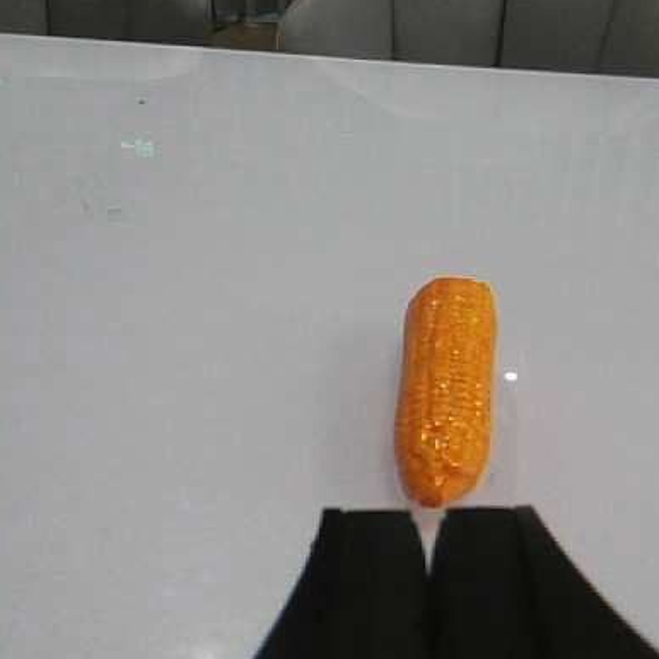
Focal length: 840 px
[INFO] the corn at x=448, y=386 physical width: 3.8cm
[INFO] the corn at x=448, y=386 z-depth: 33.7cm
